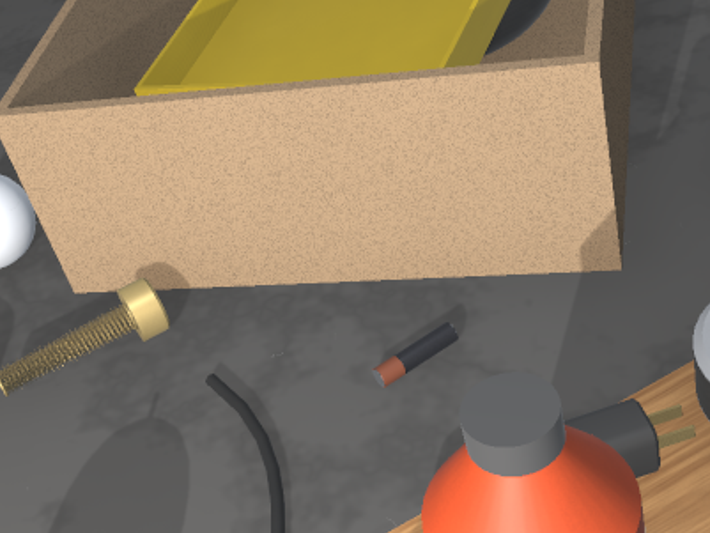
Operator: Please tell me the depth of the battery at (415, 355) as seen from the camera. Give it in centimetres.
Robot: Roughly 60.8 centimetres.
Operator: How far does the battery at (415, 355) sit from the spot at pixel (404, 277) (centimetres)?
Robot: It's about 6.7 centimetres.
Operator: Can you measure the spot at pixel (386, 262) to the spot at pixel (36, 167) (centimetres)?
Robot: Looks like 18.7 centimetres.
Operator: what depth is the spot at pixel (709, 494) at
Give it in centimetres.
Robot: Estimated at 52.2 centimetres.
Operator: Need depth of the spot at pixel (512, 84) from the camera. Give it in centimetres.
Robot: 57.5 centimetres.
